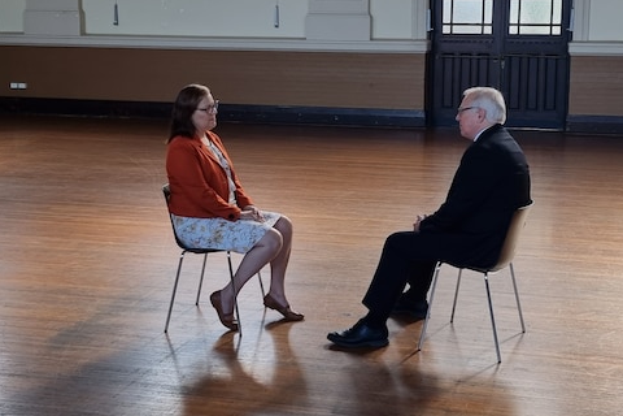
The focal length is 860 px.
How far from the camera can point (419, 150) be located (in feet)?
31.4

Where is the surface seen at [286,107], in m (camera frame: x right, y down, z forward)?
(-0.35, -1.41, 12.02)

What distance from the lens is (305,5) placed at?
1174 centimetres

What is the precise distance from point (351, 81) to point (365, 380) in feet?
27.8

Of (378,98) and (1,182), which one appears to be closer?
(1,182)

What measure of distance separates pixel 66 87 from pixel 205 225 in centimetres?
968

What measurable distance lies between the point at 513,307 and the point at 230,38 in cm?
851

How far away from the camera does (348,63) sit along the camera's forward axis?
38.2 feet

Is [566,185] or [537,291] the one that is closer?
[537,291]

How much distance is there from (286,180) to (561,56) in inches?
200

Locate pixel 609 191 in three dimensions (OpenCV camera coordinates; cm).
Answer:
(253, -14, 719)

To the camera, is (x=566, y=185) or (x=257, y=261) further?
(x=566, y=185)

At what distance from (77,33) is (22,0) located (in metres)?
1.04

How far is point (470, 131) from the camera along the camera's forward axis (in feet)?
11.9

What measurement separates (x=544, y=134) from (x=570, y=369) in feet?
25.2

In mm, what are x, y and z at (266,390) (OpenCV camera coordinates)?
(-174, 719, 3488)

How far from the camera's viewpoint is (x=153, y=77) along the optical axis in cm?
1254

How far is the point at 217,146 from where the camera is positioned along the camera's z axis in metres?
4.22

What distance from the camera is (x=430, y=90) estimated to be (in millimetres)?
11616

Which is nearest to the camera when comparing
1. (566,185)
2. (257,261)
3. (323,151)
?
(257,261)

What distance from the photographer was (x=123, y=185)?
762 centimetres

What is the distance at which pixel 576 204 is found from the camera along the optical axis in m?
6.71

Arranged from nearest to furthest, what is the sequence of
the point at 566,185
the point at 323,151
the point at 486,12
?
the point at 566,185 → the point at 323,151 → the point at 486,12
